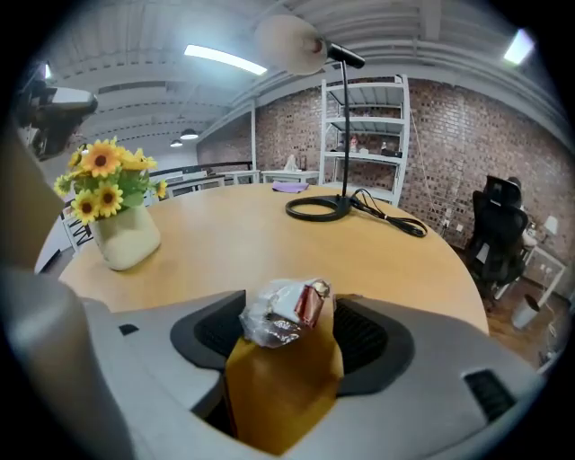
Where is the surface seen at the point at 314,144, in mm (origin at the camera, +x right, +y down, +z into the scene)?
(477, -1521, 2202)

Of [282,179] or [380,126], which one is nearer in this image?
[380,126]

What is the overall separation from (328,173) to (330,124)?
847 millimetres

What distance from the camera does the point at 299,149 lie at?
7.939 ft

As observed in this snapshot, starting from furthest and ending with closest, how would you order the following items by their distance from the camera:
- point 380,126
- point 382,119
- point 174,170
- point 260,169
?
1. point 260,169
2. point 174,170
3. point 380,126
4. point 382,119

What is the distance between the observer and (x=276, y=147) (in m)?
2.75

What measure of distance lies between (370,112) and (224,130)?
4.38 metres

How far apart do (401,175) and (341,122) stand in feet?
3.02

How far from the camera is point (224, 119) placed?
3.48 meters

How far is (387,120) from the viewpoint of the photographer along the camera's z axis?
974 millimetres

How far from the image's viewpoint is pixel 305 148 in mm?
2337

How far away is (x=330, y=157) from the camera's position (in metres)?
2.12

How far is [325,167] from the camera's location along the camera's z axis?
87.84 inches

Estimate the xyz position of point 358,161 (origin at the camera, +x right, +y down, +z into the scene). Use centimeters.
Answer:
(108.4, -103.3, 183.0)

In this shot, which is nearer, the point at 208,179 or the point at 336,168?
the point at 208,179

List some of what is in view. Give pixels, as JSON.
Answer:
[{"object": "wrapper", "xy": [287, 314]}]

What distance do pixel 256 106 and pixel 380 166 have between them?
3112 millimetres

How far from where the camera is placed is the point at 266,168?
10.301 ft
